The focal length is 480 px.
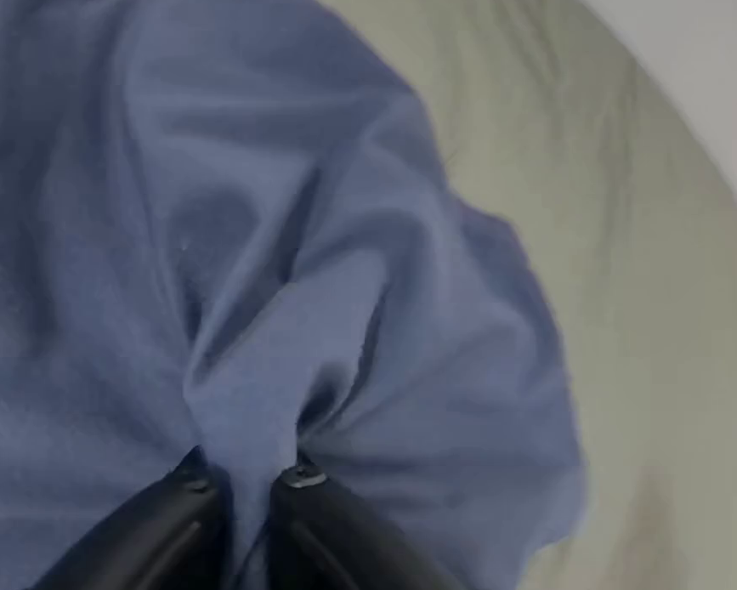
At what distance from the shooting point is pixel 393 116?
0.171 m

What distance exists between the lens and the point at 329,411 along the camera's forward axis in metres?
0.129

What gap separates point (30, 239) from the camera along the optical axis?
0.109 m

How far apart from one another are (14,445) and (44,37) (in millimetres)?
140

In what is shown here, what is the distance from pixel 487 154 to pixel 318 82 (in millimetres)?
130

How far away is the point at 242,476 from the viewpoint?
9.6cm

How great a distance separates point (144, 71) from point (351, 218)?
0.086 metres

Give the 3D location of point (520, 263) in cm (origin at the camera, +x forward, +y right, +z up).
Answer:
(23.2, 7.5, 1.4)

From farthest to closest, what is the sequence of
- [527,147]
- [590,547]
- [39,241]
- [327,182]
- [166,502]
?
[527,147] → [590,547] → [327,182] → [39,241] → [166,502]

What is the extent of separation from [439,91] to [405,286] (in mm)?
173

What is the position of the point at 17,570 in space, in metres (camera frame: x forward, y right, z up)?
(0.082, -0.077, -0.069)

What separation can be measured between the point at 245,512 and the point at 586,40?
716 millimetres

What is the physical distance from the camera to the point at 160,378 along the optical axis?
114 mm

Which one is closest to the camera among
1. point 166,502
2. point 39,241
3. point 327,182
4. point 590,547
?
point 166,502

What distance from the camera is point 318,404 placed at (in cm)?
12.4

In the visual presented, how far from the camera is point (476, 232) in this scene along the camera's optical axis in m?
0.223

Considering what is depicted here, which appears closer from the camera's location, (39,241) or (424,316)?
(39,241)

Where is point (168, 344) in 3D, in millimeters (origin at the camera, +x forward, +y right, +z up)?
(116, -51, -14)

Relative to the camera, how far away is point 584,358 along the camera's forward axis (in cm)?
24.9

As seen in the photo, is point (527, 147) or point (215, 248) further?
point (527, 147)

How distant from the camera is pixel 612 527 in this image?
0.718 feet

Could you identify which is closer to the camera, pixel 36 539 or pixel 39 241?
pixel 36 539

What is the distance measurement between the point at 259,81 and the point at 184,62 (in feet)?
0.092
